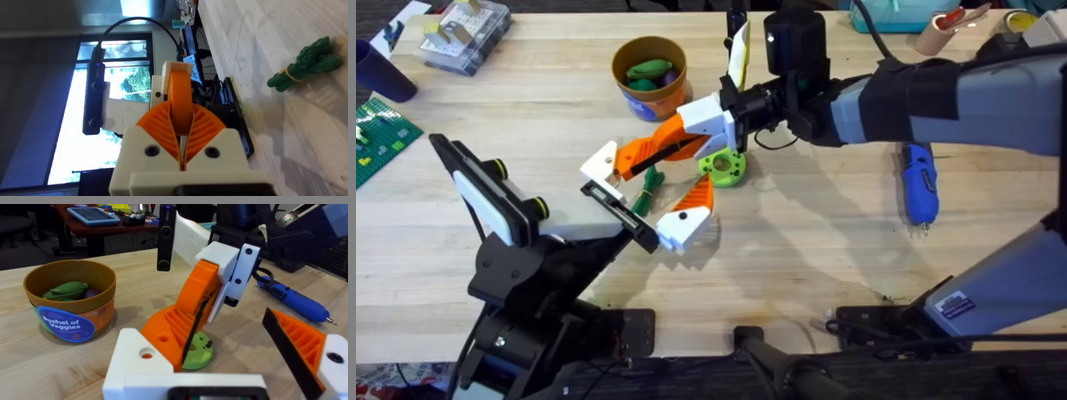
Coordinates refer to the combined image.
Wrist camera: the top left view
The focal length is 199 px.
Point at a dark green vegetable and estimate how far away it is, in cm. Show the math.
Pixel: (304, 67)
Edge pixels: (269, 87), (332, 51)
Span in the image = √((332 - 269)² + (87 - 51)²) = 73 px
Physical span ≈ 8.3 cm
Depth = focal length × physical span / span in the image = 199 × 8.3 / 73 = 22.6 cm
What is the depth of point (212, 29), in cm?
61.9
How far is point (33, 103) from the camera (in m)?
2.23
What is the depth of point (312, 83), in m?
0.23
